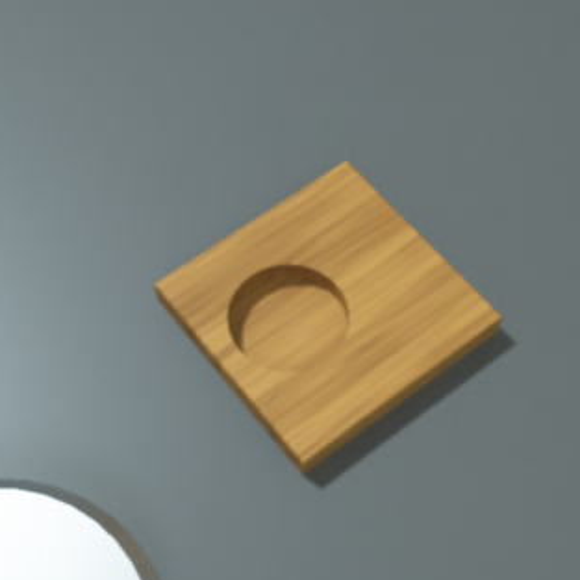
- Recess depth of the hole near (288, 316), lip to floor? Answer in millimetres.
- ~7 millimeters
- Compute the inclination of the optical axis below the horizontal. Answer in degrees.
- ~60 deg
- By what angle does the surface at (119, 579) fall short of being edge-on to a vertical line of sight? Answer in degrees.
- ~90 deg
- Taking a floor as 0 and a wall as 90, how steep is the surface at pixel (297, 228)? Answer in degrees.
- ~0 deg
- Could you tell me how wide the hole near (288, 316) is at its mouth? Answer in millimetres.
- ~34 millimeters
